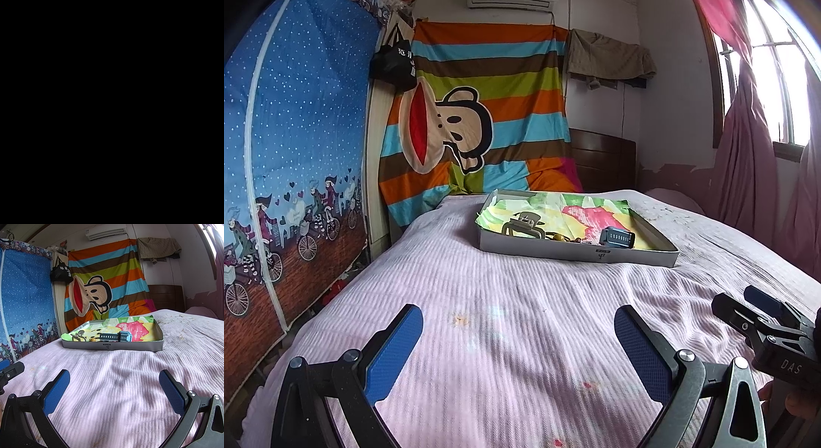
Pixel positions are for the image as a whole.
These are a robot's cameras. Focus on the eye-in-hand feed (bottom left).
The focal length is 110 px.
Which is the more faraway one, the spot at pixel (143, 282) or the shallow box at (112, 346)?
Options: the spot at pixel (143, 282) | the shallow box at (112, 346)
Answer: the spot at pixel (143, 282)
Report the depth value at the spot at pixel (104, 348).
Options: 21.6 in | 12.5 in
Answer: 12.5 in
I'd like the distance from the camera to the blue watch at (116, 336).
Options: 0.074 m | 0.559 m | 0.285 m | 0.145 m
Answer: 0.285 m
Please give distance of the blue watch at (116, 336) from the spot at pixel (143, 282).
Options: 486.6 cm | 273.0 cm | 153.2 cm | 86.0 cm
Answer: 153.2 cm
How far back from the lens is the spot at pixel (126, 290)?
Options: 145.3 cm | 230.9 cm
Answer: 145.3 cm
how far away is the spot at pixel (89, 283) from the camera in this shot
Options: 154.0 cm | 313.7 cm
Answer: 154.0 cm
